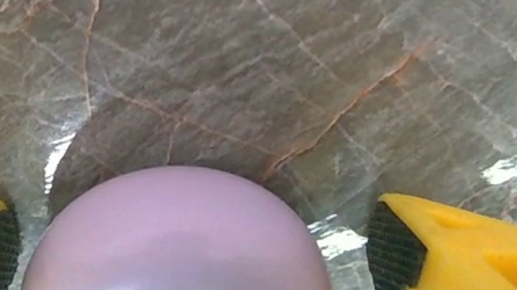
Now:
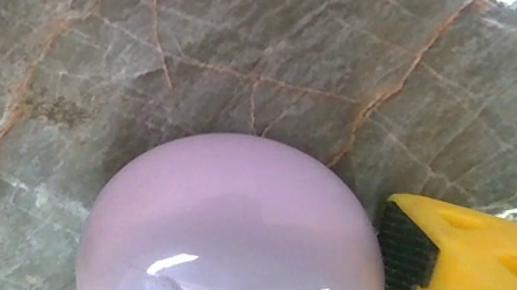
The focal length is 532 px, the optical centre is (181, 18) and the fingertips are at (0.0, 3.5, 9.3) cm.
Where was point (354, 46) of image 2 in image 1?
[279, 101]
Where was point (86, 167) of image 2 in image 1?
out of view
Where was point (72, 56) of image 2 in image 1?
out of view
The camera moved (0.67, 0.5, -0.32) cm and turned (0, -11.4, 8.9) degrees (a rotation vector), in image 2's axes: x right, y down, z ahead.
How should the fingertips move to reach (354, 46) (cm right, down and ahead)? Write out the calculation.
Match in image 1: (279, 101)
Lens distortion: small
With the camera's turn undone = (279, 101) rotated by (0, 11.4, -8.9) degrees = (407, 80)
Parallax in x = 407 - 354 = 53 px
Pixels from centre = 407 - 181 = 226 px
Depth = (focal length * move right - pixels from centre * move ahead) / parallax = (532 * 0.67 - 226 * (-0.32)) / 53 = (356.44 - (-72.32)) / 53 = 428.76 / 53 = 8.1 cm
Right of the camera = (x - centre x) * depth / focal length = (354 - 181) * 8.1 / 532 = 2.6 cm
Down from the camera = (y - centre y) * depth / focal length = (46 - 18) * 8.1 / 532 = 0.4 cm
Offset = (right, down, depth) - fingertips = (2.6, 0.4, 8.1) - (0.0, 3.5, 9.3) = (2.6, -3.1, -1.2) cm
Between the fingers? no
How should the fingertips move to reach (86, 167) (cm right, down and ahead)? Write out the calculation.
Match in image 1: out of view, so can't triangulate
Depth by eye ≈ 9.6 cm
Right of the camera = (x - centre x) * depth / focal length = (86 - 181) * 9.6 / 532 = -1.7 cm
Down from the camera = (y - centre y) * depth / focal length = (167 - 18) * 9.6 / 532 = 2.7 cm
Offset = (right, down, depth) - fingertips = (-1.7, 2.7, 9.6) - (0.0, 3.5, 9.3) = (-1.7, -0.8, 0.3) cm
Between the fingers? maybe
